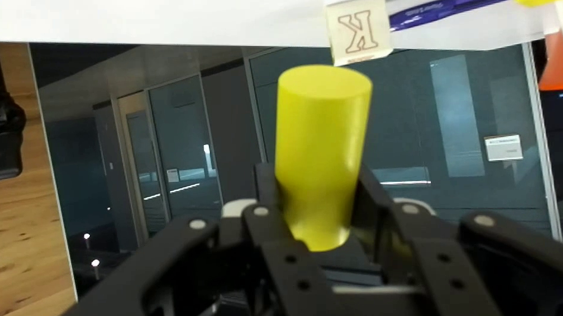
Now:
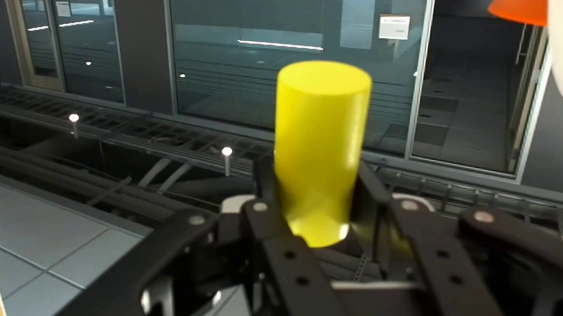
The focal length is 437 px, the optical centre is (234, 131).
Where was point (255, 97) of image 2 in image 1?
hidden
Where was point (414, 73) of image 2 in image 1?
[544, 194]
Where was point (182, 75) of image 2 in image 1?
hidden
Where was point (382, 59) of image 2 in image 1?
[503, 184]
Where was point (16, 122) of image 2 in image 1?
hidden
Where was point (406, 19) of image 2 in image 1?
[515, 137]
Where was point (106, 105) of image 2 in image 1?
hidden
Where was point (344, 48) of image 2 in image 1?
[454, 178]
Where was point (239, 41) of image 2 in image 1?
hidden
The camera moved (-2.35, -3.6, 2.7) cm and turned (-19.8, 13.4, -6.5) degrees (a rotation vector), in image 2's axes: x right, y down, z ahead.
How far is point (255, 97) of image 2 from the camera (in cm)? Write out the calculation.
In image 1: hidden, so can't triangulate
Depth ≈ 407.3 cm
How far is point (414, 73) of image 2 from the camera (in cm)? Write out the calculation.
In image 1: (544, 194)
Lens distortion: small
Without the rotation = (544, 194) rotated by (19.8, -13.4, 6.5) degrees = (410, 68)
Disparity in y = 68 − 73 = -5 px, too small to triangulate
Depth ≈ 342.5 cm
